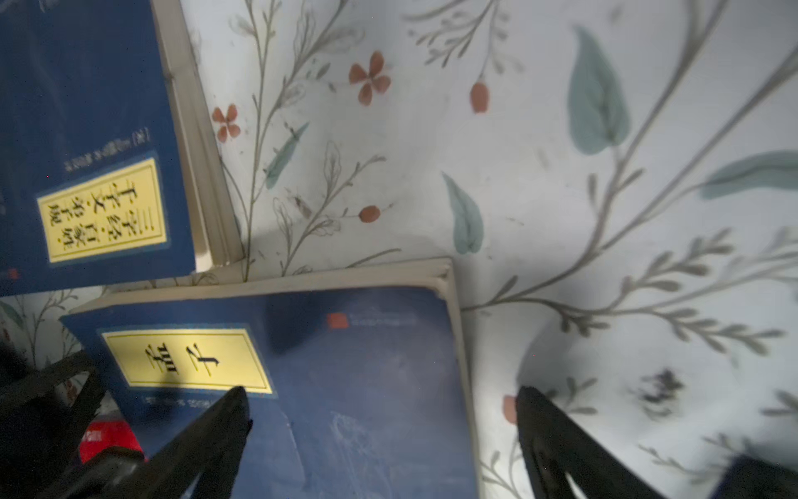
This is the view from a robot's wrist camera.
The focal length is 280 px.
If a push sent the book near (342, 349) sliding away from the navy booklet near (117, 208), which direction would it head from the camera's viewpoint, right or left?

right

Suppose the book near (342, 349) and the navy booklet near (117, 208) swapped spots. In the image, which side of the book near (342, 349) would the navy booklet near (117, 208) then be on: left or right?

right

